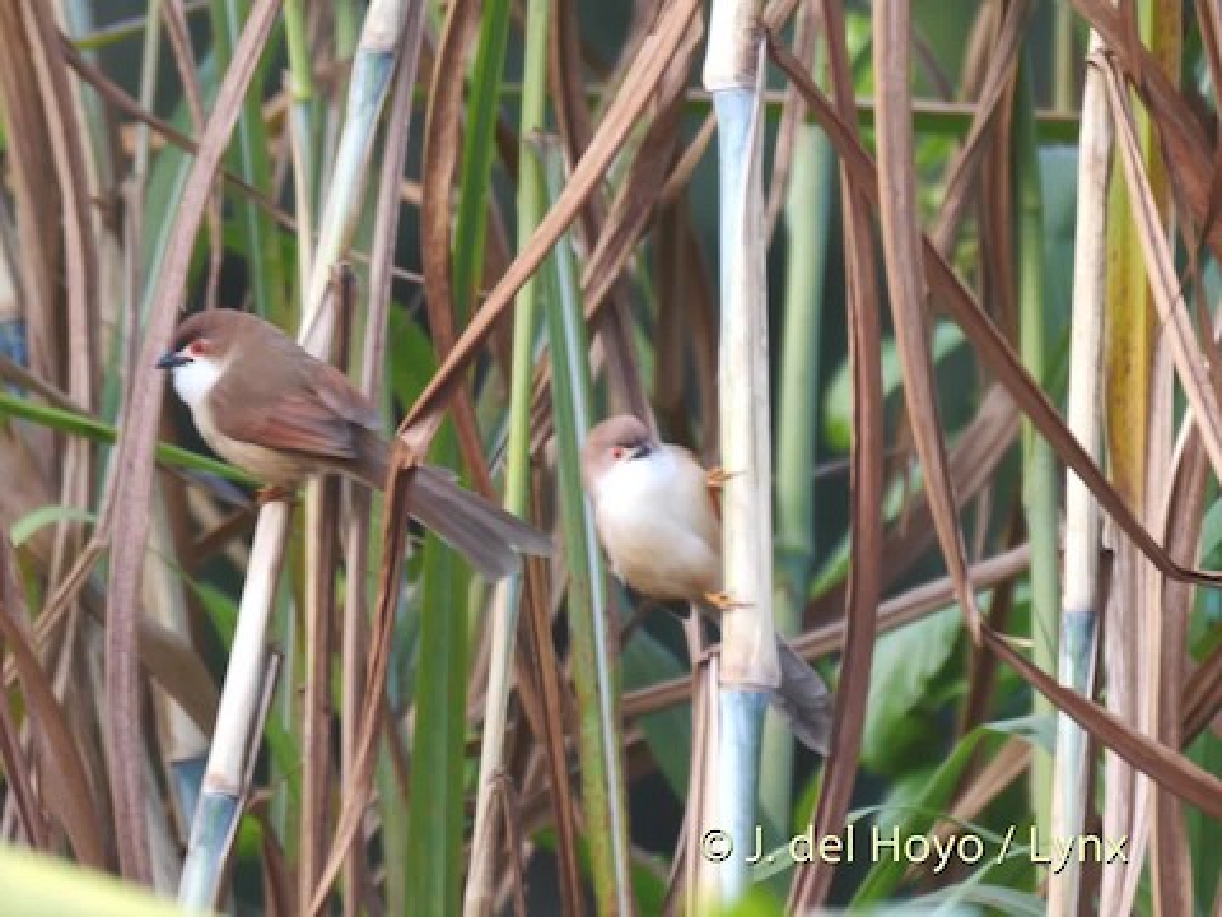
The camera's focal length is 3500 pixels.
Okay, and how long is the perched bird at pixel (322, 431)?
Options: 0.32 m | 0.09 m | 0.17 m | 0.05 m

0.17 m

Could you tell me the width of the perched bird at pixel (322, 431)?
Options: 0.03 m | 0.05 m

0.05 m

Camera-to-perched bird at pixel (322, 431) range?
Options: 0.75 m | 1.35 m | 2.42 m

1.35 m

